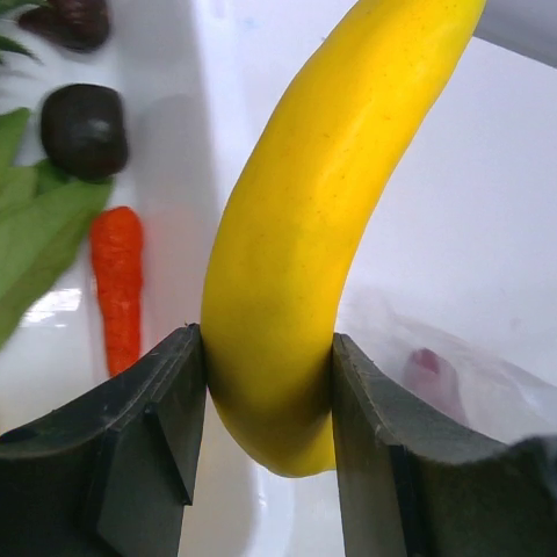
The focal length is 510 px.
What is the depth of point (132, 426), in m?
0.078
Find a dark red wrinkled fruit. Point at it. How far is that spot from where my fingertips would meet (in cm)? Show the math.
Where the fingertips would meet: at (268, 340), depth ≈ 14.9 cm
Dark red wrinkled fruit: at (70, 22), depth ≈ 34.2 cm
Forward = object depth - fingertip depth = 34.2 - 14.9 = 19.3 cm
Right of the fingertips ≈ -14.2 cm
Down from the fingertips ≈ -19.6 cm
Straight-line distance = √(forward² + right² + down²) = √(19.3² + (-14.2)² + (-19.6)²) = 31.0 cm
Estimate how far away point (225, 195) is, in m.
0.258
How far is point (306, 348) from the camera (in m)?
0.123
